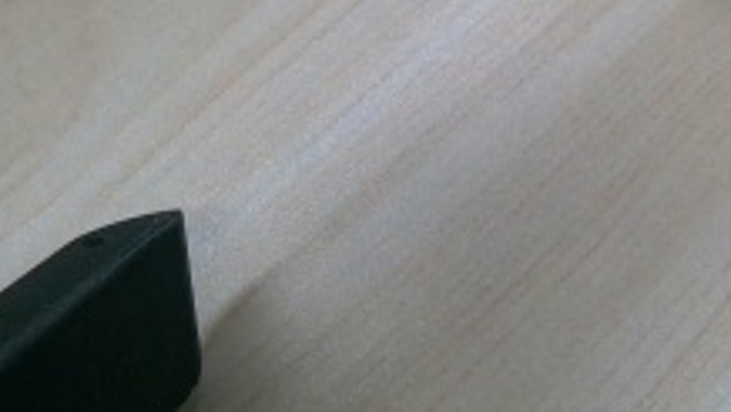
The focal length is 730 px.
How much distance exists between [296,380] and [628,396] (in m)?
0.044

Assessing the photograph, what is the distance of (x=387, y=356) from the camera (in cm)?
9.8

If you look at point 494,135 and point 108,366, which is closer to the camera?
point 108,366

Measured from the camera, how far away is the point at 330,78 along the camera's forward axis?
0.116 m

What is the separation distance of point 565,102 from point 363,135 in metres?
0.031

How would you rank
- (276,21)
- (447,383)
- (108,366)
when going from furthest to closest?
(276,21) → (447,383) → (108,366)

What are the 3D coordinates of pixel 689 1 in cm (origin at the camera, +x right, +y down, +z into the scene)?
(5.3, -3.4, 11.2)

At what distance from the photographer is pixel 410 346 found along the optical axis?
9.8 cm

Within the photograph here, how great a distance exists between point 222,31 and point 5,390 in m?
0.075

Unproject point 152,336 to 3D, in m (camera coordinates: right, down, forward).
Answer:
(-0.021, 0.013, 0.079)

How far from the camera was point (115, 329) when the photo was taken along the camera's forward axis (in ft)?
0.240

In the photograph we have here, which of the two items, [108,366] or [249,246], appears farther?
[249,246]

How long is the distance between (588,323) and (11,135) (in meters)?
0.090

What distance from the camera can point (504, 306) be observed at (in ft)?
0.323

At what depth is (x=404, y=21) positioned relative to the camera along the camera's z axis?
11.8 centimetres

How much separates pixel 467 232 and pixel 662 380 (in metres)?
0.033

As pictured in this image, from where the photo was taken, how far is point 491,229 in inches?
4.05

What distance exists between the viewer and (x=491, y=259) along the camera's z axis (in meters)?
0.101

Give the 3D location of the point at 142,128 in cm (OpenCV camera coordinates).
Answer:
(-3.3, -1.2, 11.7)

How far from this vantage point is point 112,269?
0.073 m

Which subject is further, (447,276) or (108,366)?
(447,276)

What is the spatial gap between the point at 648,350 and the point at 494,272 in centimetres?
2.3

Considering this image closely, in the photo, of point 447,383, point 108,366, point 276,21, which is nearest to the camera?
point 108,366
